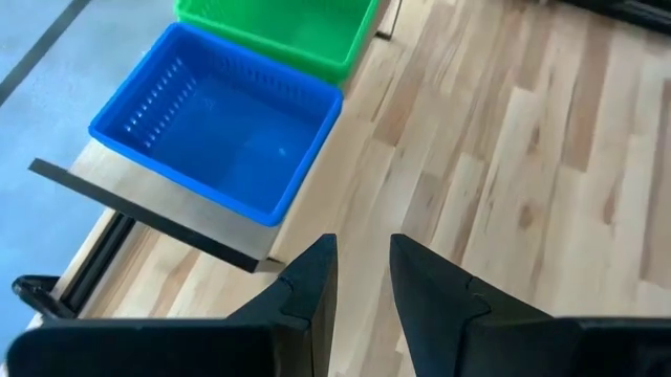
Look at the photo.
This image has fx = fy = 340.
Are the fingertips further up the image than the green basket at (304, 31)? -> No
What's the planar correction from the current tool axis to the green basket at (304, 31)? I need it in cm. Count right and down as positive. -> (-4.7, -9.3)
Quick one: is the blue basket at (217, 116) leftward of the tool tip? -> Yes
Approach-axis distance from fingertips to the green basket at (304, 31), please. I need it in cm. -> 30.1
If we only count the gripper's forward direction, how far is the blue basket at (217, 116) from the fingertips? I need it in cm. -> 22.0
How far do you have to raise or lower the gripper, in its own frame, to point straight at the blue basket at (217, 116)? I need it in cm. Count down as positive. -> -1.4
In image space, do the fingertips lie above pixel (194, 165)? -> No
